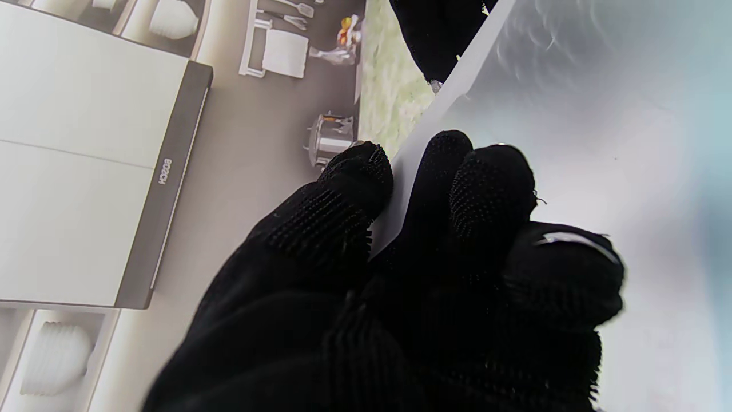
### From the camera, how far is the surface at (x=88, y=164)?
About 51.0 cm from the camera.

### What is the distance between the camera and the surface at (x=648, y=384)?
It's 11.3 cm away.

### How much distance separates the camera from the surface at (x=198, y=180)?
Close to 58.0 cm.

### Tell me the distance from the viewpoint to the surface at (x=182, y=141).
The camera is 57.3 cm from the surface at (x=182, y=141).

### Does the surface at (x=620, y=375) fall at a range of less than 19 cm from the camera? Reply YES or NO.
YES

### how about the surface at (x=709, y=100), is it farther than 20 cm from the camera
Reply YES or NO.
NO

